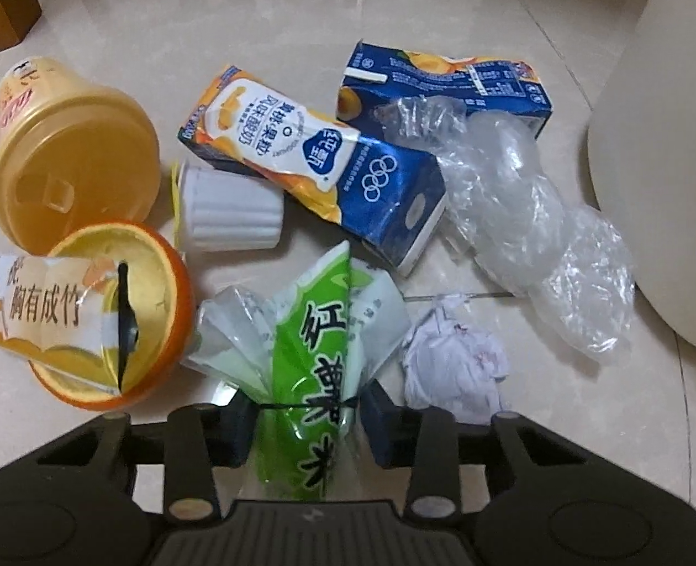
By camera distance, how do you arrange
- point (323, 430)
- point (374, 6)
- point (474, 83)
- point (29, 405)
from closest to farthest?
1. point (323, 430)
2. point (29, 405)
3. point (474, 83)
4. point (374, 6)

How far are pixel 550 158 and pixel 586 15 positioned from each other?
0.897ft

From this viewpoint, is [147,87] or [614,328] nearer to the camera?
[614,328]

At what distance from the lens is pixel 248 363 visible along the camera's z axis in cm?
12.6

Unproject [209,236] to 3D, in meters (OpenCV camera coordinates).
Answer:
(-0.056, -0.019, 0.157)

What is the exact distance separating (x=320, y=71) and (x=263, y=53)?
4.3 cm

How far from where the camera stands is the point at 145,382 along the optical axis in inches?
5.08

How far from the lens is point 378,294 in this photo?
14.6 cm

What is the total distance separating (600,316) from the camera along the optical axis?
0.17m

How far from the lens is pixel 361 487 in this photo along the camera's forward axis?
0.15 metres

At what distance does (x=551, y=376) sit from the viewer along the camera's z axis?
0.582 ft

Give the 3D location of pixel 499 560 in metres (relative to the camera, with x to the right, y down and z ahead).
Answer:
(0.023, 0.040, 0.047)

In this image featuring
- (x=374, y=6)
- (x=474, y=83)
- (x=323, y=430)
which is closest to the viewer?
(x=323, y=430)

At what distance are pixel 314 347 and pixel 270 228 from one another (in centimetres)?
6.4

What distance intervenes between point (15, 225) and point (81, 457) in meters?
0.11

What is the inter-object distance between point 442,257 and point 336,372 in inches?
3.66

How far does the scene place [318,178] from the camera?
15.5 cm

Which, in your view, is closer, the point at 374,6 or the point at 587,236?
the point at 587,236

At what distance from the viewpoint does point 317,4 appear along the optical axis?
0.862 ft

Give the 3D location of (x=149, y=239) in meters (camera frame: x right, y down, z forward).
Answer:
(-0.075, -0.017, 0.140)

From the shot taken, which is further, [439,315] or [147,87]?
[147,87]

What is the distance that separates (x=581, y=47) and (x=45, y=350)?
44.5 cm

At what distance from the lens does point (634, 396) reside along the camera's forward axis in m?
0.18
